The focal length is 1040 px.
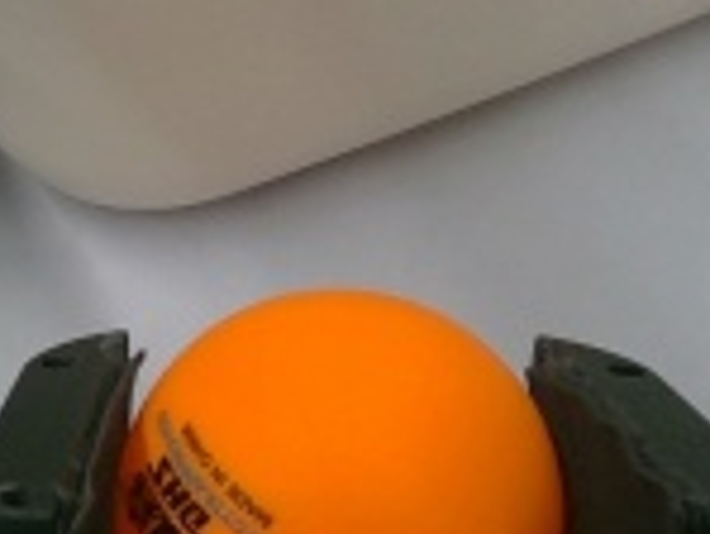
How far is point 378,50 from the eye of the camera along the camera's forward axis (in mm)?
154

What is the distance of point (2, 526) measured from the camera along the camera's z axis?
58 mm

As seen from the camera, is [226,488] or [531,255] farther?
[531,255]

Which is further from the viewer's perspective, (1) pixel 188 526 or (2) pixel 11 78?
(2) pixel 11 78

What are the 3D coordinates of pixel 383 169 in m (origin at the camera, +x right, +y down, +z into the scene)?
(0.004, -0.017, 0.182)

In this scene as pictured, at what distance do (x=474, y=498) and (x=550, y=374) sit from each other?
19 millimetres

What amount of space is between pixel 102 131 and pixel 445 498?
0.094 metres

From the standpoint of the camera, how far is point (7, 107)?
146mm

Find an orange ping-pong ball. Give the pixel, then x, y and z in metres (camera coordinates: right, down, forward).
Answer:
(326, 503), at (-0.002, 0.016, 0.069)

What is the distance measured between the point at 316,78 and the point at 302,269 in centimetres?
3.3

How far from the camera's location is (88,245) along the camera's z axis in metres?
0.171

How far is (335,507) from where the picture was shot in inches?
2.71

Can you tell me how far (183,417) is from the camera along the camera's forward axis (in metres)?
0.073

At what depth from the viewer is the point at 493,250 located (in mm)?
173

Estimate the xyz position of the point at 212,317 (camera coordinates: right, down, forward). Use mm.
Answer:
(-23, 8, 164)

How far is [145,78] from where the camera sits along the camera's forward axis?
140 millimetres

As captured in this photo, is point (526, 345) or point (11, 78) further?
point (526, 345)

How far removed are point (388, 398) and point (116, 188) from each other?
0.096 m
